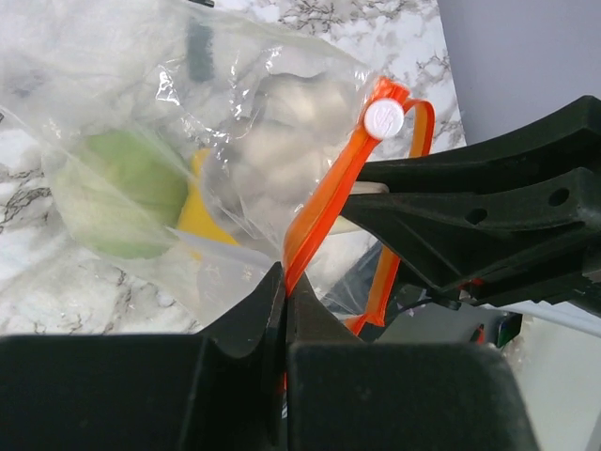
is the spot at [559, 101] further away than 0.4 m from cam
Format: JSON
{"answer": true}
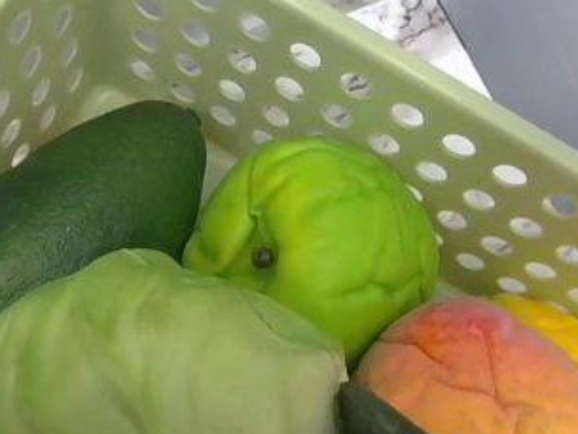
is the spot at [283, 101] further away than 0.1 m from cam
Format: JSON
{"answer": true}
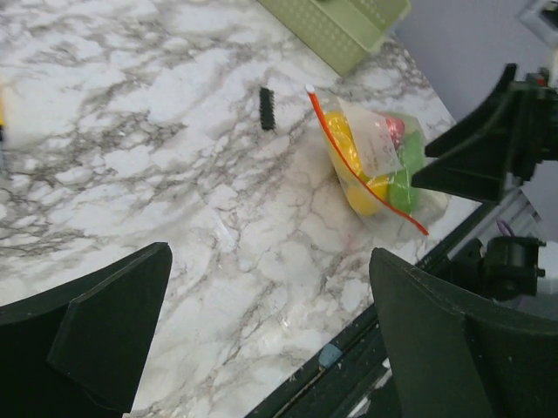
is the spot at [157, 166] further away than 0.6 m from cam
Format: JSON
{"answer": false}
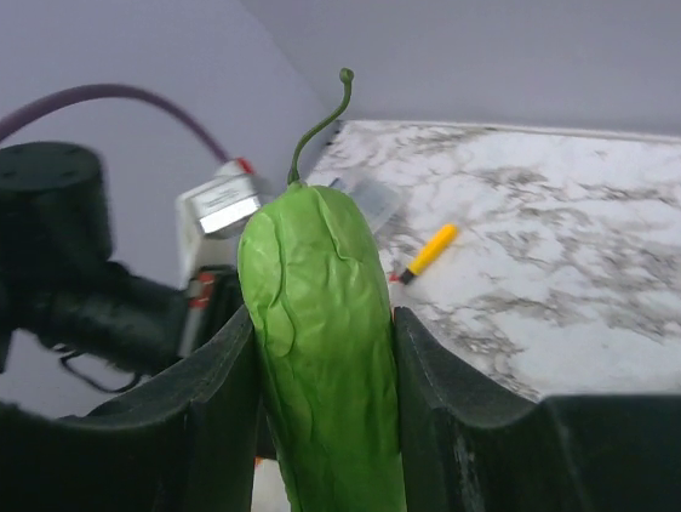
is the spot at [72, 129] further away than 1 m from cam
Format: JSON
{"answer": false}
